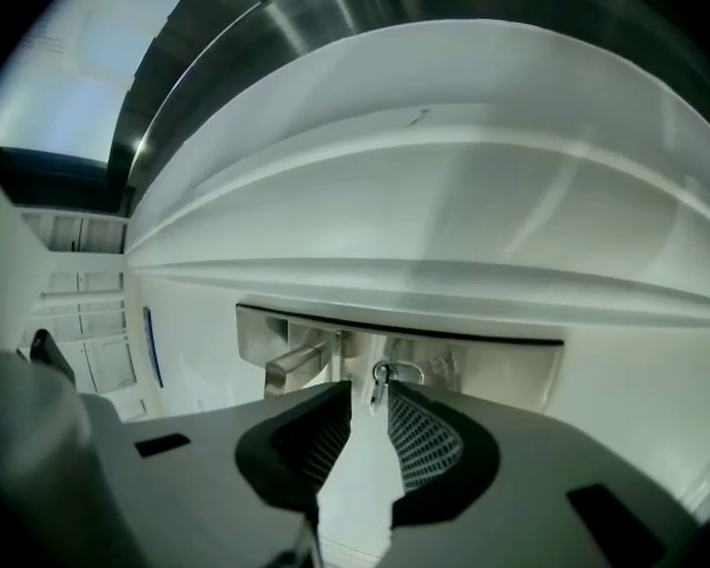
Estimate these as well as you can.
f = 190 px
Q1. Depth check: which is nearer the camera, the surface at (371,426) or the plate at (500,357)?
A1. The plate at (500,357) is closest.

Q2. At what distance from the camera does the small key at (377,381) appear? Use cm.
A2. That's 14.1 centimeters.

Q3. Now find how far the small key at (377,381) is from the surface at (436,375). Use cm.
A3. It's about 4.7 centimeters.

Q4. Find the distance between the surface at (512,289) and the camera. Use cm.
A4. 8.2 centimeters.

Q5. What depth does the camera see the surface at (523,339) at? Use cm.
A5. Roughly 9.9 centimeters.

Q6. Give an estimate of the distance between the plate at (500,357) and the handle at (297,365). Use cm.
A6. The distance is about 14.9 centimeters.

